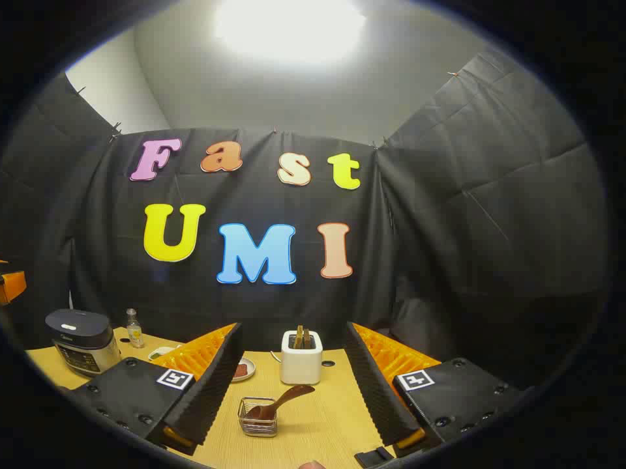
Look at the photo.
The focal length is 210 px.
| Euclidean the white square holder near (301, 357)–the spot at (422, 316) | 57.6 centimetres |
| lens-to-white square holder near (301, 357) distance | 48.3 centimetres |
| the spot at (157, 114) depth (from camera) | 188.2 centimetres |
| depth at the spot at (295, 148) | 117.8 centimetres |
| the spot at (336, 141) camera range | 129.2 centimetres |
